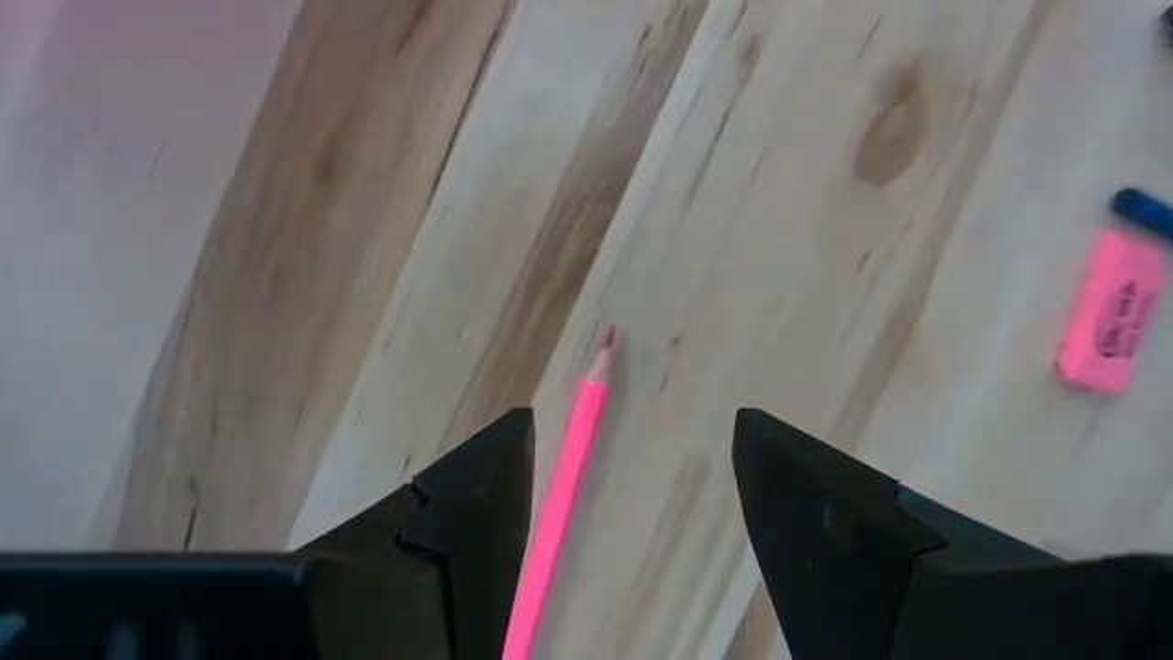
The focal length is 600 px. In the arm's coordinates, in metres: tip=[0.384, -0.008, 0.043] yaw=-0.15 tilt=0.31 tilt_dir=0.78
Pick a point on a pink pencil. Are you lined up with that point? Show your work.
Pink pencil: pixel (559, 484)
Where the gripper would land: (590, 385)
Gap right in the picture ≈ -0.009 m
Gap up in the picture ≈ -0.028 m
Picture right, in the arm's axes = (cos(yaw), sin(yaw)) = (cos(-0.15), sin(-0.15)) = (0.989, -0.149)
Picture up, in the arm's axes = (-sin(yaw), cos(yaw)) = (0.149, 0.989)
Move = gap right × picture right + gap up × picture up = -0.009 × (0.989, -0.149) + (-0.028) × (0.149, 0.989) = (-0.013, -0.026) m
New position = tip + move = (0.384, -0.008) + (-0.013, -0.026) = (0.371, -0.034) m
Length of the move = √((-0.013)² + (-0.026)²) = 0.029 m
Lined up (within 0.02 m)? 0.029 ≥ 0.02, so no
